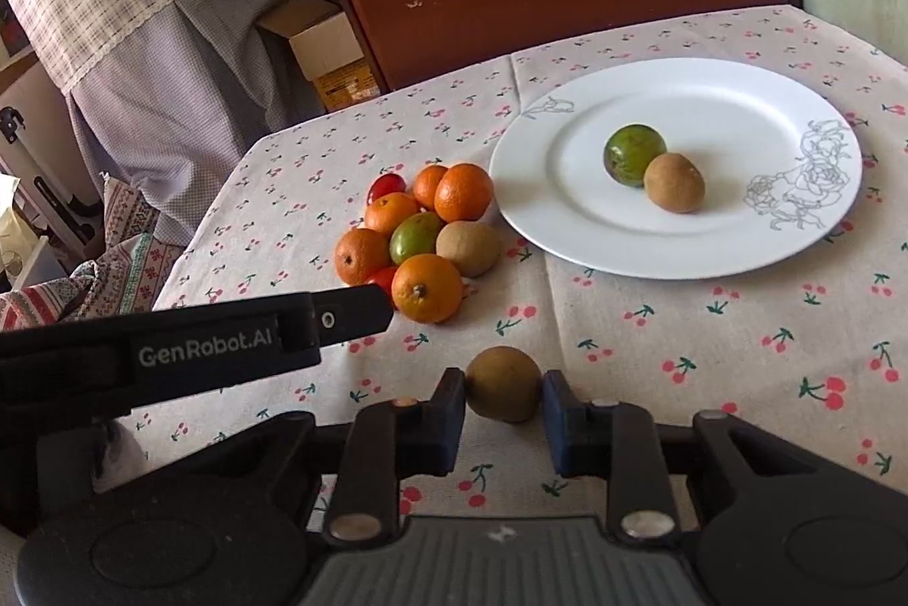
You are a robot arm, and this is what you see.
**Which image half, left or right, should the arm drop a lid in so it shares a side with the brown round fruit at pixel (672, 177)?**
right

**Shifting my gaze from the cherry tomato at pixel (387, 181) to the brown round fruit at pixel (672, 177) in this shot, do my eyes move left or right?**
right

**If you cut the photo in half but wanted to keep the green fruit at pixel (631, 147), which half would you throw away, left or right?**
left

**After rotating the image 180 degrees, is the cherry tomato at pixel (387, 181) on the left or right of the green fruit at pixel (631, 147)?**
right

